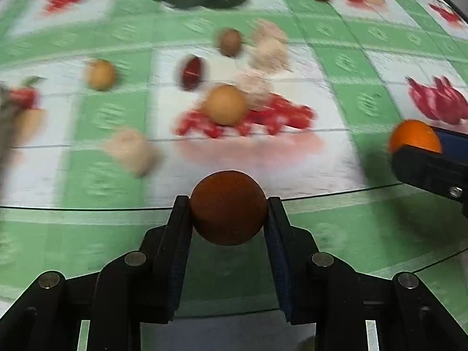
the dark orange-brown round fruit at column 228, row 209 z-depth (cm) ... 10.7
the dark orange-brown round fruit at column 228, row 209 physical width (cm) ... 3.1
